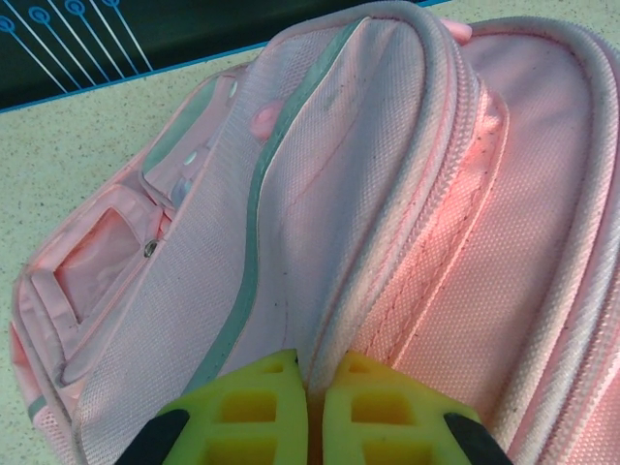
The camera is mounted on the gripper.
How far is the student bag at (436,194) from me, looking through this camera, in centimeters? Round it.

8 centimeters.

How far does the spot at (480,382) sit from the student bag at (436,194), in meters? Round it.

0.04 meters.

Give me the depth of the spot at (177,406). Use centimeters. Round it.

6 centimeters.

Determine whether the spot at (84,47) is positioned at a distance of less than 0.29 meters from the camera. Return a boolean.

False

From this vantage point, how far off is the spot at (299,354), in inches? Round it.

3 inches.

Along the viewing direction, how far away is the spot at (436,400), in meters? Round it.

0.07 meters.

